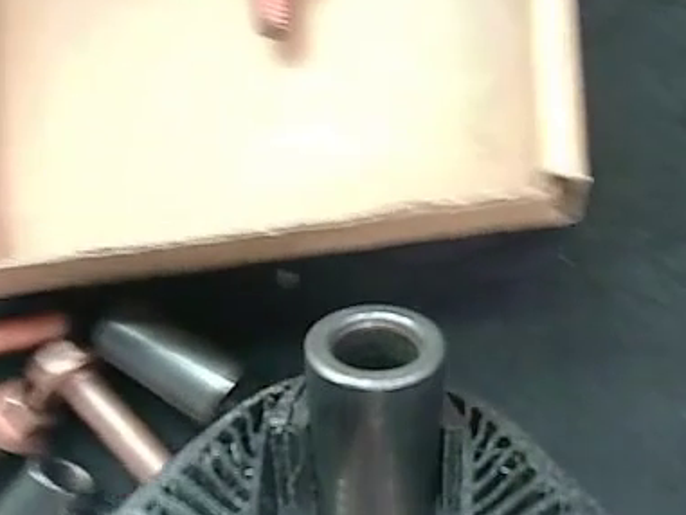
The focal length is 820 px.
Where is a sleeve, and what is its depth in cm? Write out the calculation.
Position in the image: (375, 463)
Edges: (308, 443), (441, 438)
Apparent size = √((441 − 308)² + (443 − 438)²) = 133 px
True size ≈ 1.9 cm
Depth = focal length × true size / apparent size = 820 × 1.9 / 133 = 11.7 cm
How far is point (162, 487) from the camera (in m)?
0.10
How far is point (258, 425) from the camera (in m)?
0.12
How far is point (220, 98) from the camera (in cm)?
20.4
